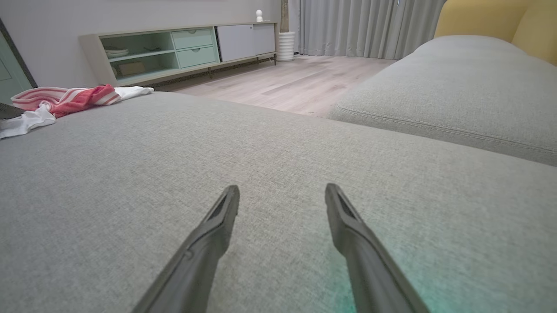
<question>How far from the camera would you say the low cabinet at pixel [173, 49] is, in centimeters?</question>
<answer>180.9 cm</answer>
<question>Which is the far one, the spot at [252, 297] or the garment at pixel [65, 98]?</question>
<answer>the garment at pixel [65, 98]</answer>
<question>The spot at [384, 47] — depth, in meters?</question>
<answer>2.957 m</answer>
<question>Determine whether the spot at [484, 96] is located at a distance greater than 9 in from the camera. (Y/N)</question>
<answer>Y</answer>
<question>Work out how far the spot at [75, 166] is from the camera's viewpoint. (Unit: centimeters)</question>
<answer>18.7 cm</answer>
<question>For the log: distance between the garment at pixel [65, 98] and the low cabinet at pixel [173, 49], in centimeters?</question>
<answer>179.8 cm</answer>
